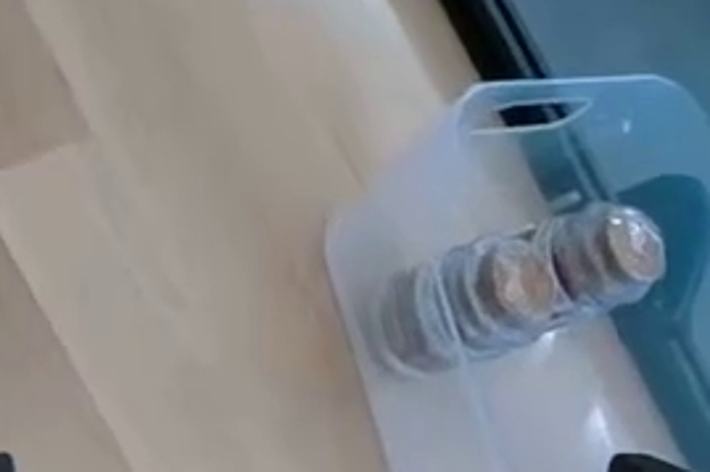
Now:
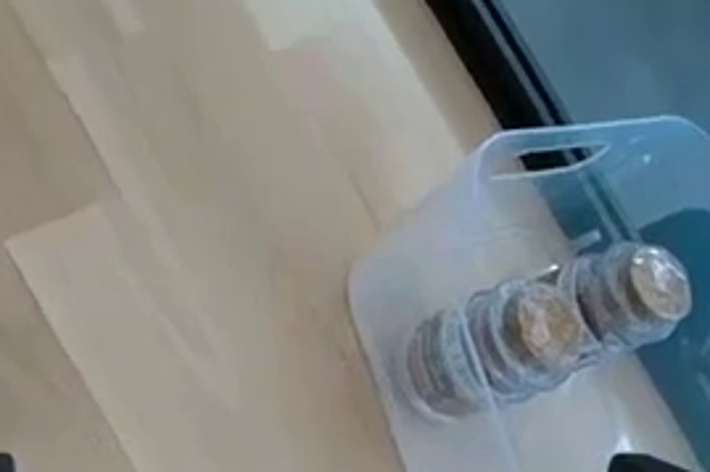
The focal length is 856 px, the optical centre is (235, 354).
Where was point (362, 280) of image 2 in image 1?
[339, 234]
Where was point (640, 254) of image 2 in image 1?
[616, 214]
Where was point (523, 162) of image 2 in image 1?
[504, 116]
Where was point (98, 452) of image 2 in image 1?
[66, 398]
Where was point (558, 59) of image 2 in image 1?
[545, 29]
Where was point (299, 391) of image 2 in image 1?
[272, 344]
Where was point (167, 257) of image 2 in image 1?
[141, 203]
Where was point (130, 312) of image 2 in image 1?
[102, 258]
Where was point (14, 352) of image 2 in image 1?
out of view
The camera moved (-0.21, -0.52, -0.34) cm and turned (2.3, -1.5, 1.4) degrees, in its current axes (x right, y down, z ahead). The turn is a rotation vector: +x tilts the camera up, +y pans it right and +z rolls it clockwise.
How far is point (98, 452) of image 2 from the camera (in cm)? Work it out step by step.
Same point in image 1: (66, 398)
Lens distortion: small
Without the rotation = (66, 398) rotated by (-2.3, 1.5, -1.4) degrees = (90, 436)
Parallax in y = 436 - 452 = -16 px
Pixels from centre = 436 - 354 = 82 px
Depth = (focal length × move down - pixels from centre × move ahead) / parallax = (856 × (-0.52) - 82 × (-0.34)) / (-16) = (-445.12 - (-27.88)) / (-16) = -417.24 / (-16) = 26.1 cm
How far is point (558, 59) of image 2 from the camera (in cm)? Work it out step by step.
Same point in image 1: (545, 29)
Lens distortion: small
Without the rotation = (545, 29) rotated by (-2.3, 1.5, -1.4) degrees = (558, 57)
Parallax in y = 57 - 59 = -2 px, too small to triangulate
Estimated depth ≈ 192.4 cm
